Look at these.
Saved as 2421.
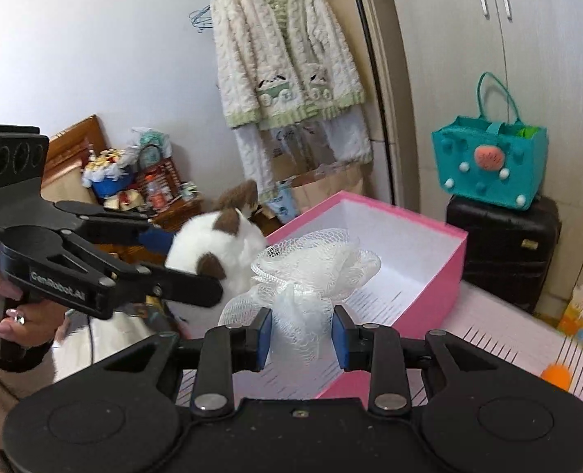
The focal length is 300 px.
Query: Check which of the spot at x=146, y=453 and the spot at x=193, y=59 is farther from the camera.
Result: the spot at x=193, y=59
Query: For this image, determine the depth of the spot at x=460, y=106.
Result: 80.7 centimeters
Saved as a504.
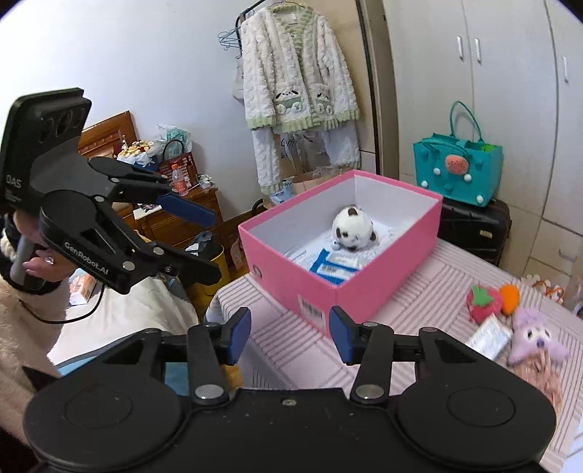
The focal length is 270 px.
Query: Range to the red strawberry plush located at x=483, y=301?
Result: 30.6 centimeters
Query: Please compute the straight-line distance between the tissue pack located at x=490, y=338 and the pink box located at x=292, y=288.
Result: 26.7 centimeters
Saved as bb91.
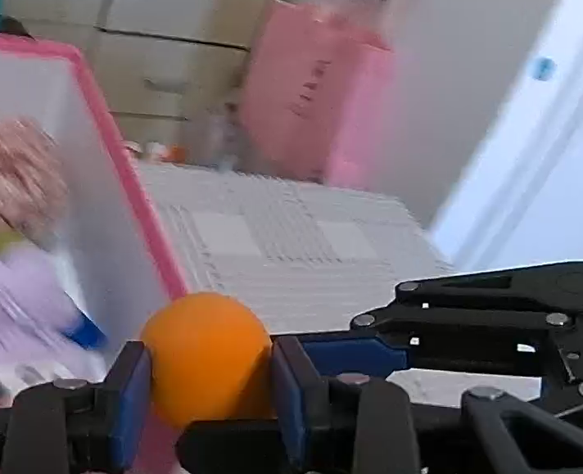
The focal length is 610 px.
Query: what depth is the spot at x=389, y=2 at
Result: 91.2 centimeters
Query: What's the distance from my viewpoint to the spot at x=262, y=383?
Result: 15.9 centimeters
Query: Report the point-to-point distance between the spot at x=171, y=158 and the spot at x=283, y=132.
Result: 35.4 centimeters
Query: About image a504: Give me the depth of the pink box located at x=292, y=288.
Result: 35.6 centimeters
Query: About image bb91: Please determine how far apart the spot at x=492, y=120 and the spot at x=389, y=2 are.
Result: 27.5 centimeters
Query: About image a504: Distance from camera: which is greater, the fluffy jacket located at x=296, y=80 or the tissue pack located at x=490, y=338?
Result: the fluffy jacket
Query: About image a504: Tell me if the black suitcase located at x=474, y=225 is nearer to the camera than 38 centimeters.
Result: nope
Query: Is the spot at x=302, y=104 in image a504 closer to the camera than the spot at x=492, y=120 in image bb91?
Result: nope
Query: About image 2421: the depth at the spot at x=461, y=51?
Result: 69.3 centimeters
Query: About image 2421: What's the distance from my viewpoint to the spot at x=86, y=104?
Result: 115.4 centimeters
